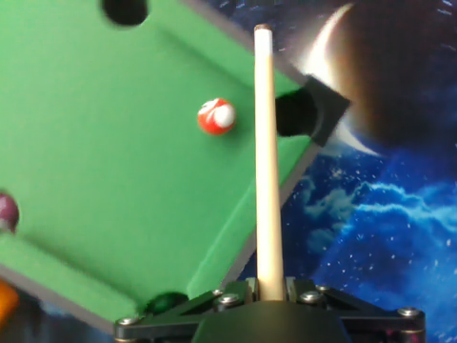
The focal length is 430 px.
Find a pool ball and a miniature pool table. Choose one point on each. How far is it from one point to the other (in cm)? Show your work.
Pool ball: pixel (216, 116), depth ≈ 29.3 cm
Miniature pool table: pixel (84, 143), depth ≈ 30.9 cm
Offset across the image ≈ 9.8 cm
Depth offset = 30.9 − 29.3 = 1.6 cm
Total distance = √(offset across the image² + depth offset²) = √(9.8² + 1.6²) = 9.9 cm
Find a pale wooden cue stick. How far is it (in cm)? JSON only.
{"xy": [267, 151], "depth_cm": 18.4}
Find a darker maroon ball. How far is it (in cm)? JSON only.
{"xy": [1, 210], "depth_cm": 30.9}
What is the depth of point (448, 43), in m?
0.38
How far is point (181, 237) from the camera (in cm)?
31.9
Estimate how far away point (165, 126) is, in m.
0.31
